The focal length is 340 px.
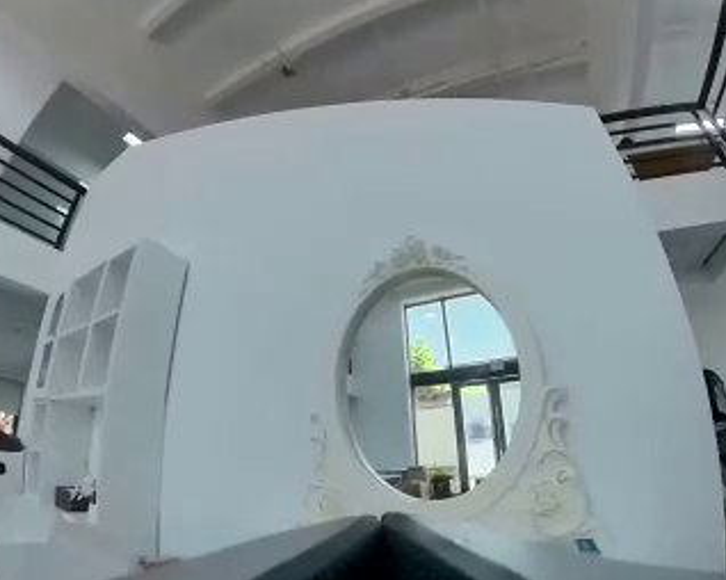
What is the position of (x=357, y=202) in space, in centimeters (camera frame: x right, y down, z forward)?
(-2.0, -29.5, 115.3)

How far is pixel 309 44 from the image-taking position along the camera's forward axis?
4.333 m

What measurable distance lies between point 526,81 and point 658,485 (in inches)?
223.40

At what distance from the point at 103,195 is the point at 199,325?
238.5 centimetres

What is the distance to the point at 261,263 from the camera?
4.090ft

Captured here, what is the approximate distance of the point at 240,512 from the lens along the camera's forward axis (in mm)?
871

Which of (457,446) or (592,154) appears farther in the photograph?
(592,154)

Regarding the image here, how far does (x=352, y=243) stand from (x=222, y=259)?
618 millimetres

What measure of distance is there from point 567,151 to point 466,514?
1014 mm

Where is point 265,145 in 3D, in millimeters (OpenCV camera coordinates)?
(-467, -708, 1616)

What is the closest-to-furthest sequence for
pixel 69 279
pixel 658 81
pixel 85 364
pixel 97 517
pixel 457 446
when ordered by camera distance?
pixel 457 446, pixel 97 517, pixel 85 364, pixel 69 279, pixel 658 81

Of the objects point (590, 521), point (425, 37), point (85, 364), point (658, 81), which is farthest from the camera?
point (425, 37)

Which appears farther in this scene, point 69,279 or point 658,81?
point 658,81

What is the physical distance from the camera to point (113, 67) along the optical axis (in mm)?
3644

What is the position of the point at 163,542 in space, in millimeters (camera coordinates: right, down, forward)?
(-759, 904, 968)

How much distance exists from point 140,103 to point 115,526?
505.9cm

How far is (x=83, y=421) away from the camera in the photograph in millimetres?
1317

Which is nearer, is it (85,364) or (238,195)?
(85,364)

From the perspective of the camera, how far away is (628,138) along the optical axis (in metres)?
2.655

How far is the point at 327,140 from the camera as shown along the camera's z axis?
1.394 meters

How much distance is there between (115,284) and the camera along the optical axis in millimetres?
1358

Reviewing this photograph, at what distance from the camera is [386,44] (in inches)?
174.09

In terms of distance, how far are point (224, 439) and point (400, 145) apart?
116.2cm
